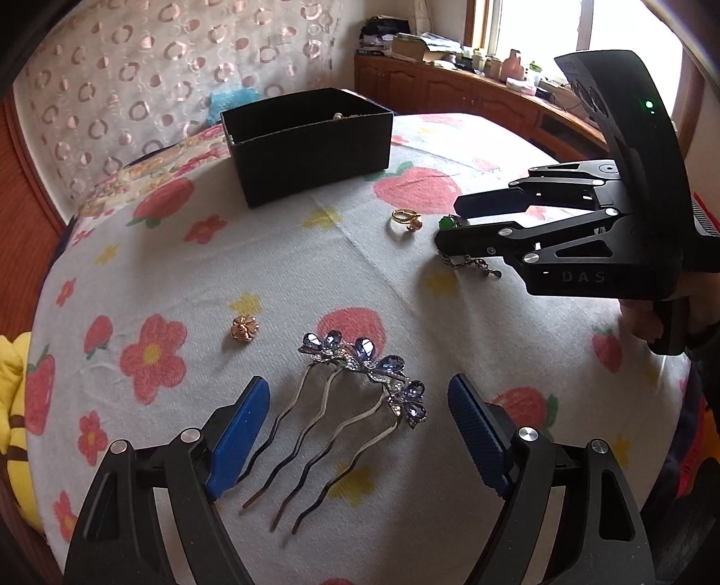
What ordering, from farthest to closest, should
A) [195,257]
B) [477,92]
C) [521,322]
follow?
[477,92] > [195,257] > [521,322]

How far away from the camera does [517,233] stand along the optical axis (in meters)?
0.117

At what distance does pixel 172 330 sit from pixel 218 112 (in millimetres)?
1969

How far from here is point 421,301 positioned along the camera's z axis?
0.149 metres

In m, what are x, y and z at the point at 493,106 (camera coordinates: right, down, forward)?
(0.658, -0.981, 0.983)

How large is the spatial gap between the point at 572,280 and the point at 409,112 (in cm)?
187.6

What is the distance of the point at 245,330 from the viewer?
0.132 meters

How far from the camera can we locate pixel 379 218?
186 millimetres

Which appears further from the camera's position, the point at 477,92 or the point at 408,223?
the point at 477,92

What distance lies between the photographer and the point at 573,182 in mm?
121

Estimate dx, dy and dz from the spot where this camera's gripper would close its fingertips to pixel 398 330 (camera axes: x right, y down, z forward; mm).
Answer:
(20, -22, 8)

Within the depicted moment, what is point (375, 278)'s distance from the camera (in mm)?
157

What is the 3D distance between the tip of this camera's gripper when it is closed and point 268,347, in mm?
47

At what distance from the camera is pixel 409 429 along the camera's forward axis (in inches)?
4.37

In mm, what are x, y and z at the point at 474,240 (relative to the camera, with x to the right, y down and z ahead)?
(63, -36, 141)

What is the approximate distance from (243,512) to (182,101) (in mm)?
2102

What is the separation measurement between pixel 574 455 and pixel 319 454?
0.323ft

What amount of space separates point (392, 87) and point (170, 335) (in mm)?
2030

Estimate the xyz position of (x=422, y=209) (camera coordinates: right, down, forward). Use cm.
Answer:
(4.7, -7.1, 19.4)

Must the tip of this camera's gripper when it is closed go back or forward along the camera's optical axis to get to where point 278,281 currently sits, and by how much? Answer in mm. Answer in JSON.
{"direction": "forward", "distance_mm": 24}

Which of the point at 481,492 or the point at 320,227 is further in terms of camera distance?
the point at 320,227

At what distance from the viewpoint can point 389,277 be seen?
0.157 metres

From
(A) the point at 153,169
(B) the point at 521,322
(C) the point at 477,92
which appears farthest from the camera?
(C) the point at 477,92

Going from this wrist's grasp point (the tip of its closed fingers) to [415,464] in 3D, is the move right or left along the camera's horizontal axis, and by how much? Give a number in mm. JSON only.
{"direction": "right", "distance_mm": 24}

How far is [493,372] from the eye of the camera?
0.125m

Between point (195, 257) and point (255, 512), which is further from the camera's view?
point (195, 257)

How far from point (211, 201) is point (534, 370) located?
26.7cm
